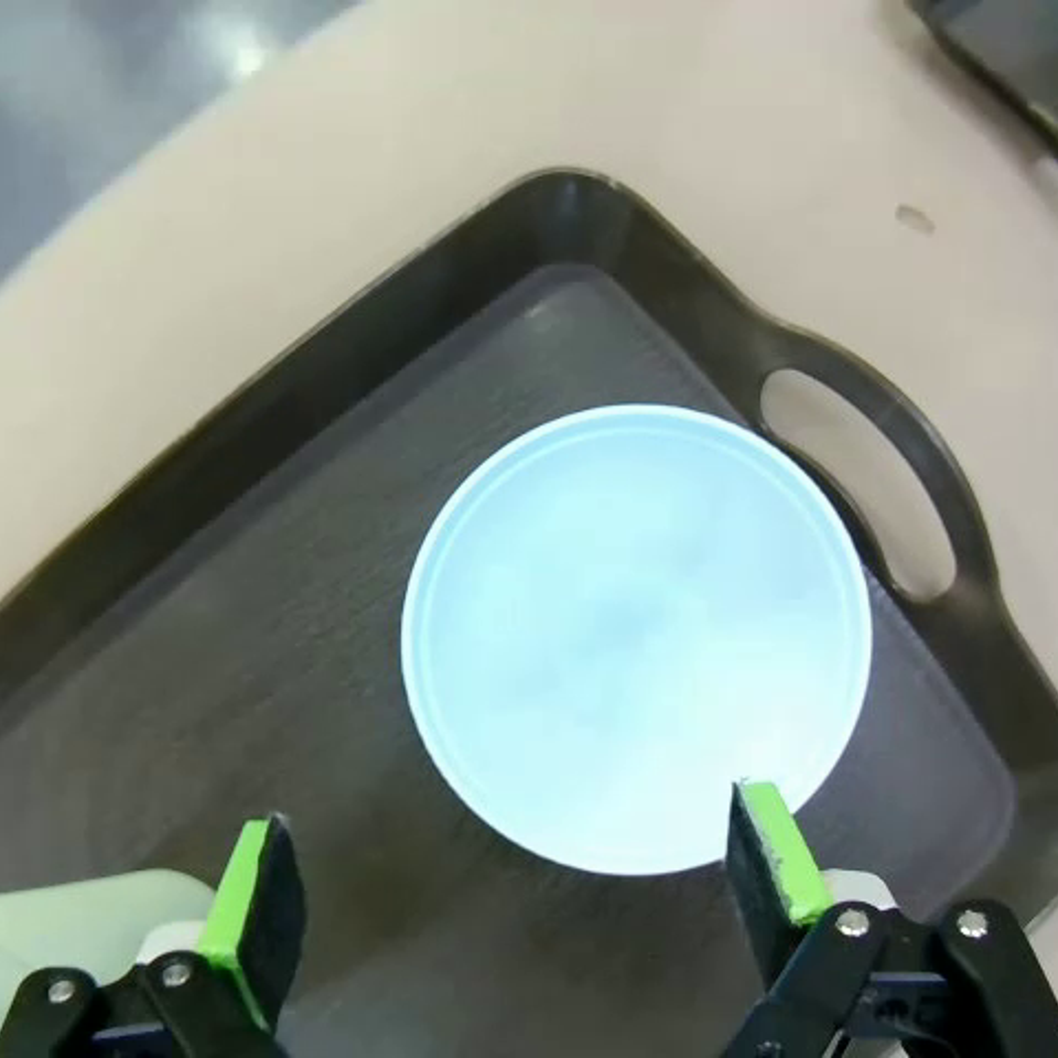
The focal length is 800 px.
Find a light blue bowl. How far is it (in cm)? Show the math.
Pixel: (638, 618)
Edge pixels: (437, 763), (834, 511)
Apparent span = √((834 - 437)² + (763 - 511)²) = 470 px
True span ≈ 11.3 cm
Distance = focal length × true span / apparent span = 800 × 11.3 / 470 = 19.2 cm
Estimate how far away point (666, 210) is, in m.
0.26
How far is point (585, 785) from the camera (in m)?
0.18
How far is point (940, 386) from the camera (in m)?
0.23
